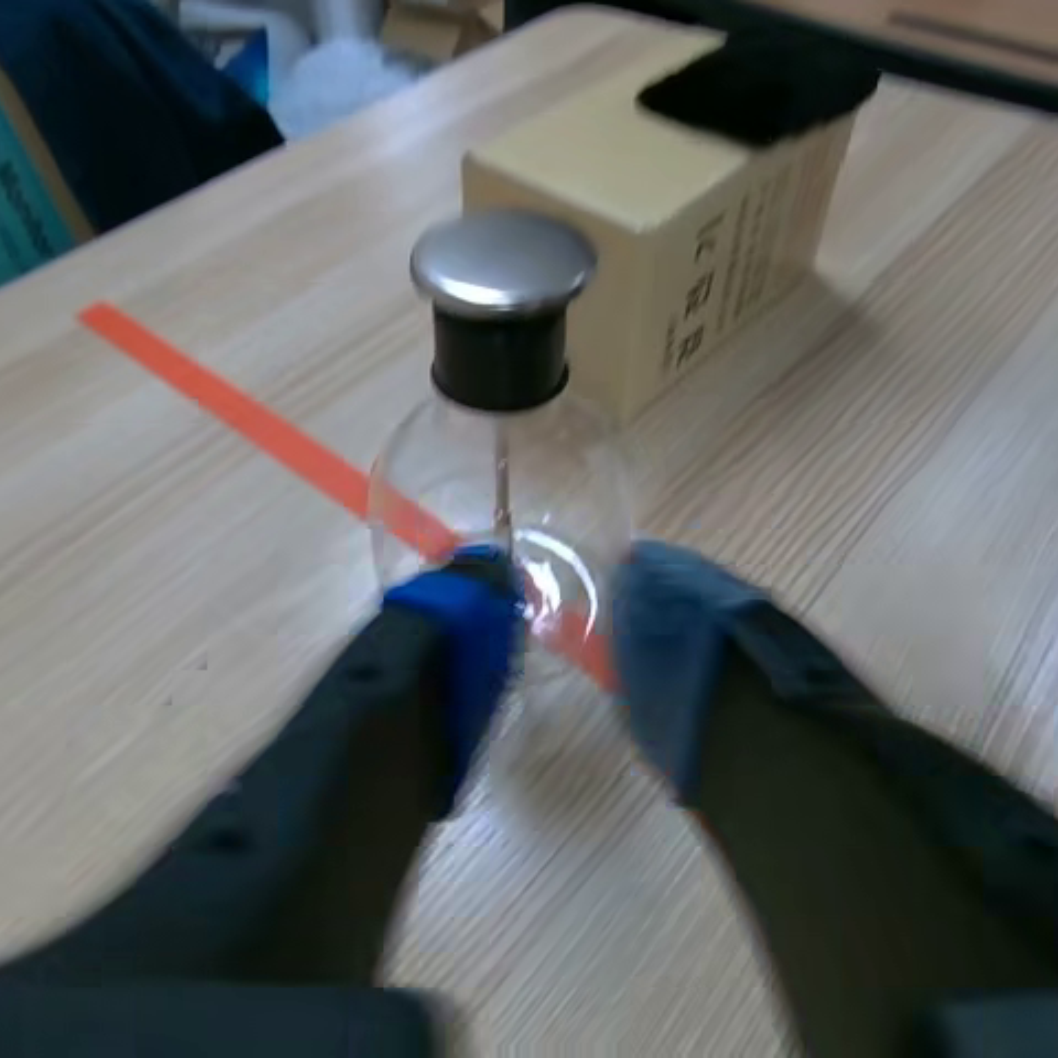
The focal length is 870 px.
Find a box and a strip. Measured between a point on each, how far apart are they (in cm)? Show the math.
Box: at (702, 221), depth ≈ 35.2 cm
Strip: at (296, 450), depth ≈ 40.2 cm
Difference across the image ≈ 19.7 cm
Depth difference = 40.2 − 35.2 = 5.0 cm
Total distance = √(difference across the image² + depth difference²) = √(19.7² + 5.0²) = 20.3 cm
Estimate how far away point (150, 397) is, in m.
0.432
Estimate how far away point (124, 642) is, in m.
0.338
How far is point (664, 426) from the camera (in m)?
0.403
